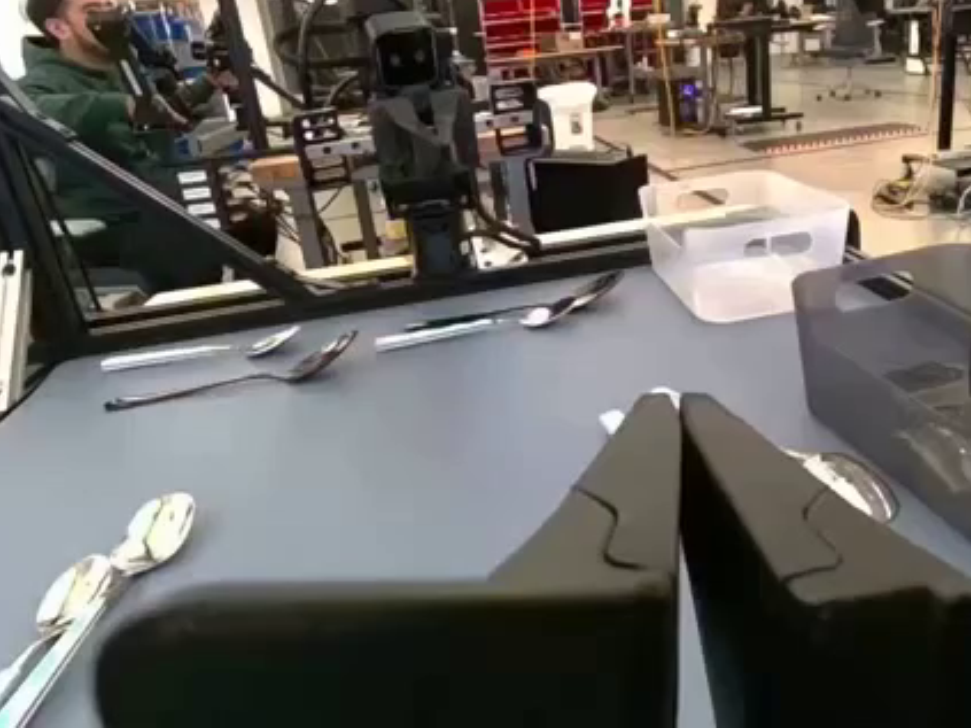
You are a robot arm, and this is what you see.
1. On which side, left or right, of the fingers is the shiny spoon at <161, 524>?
Left
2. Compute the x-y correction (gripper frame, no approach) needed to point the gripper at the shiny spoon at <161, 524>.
Left 0.247 meters, down 0.194 meters
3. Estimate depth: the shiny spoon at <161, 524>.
0.407 meters
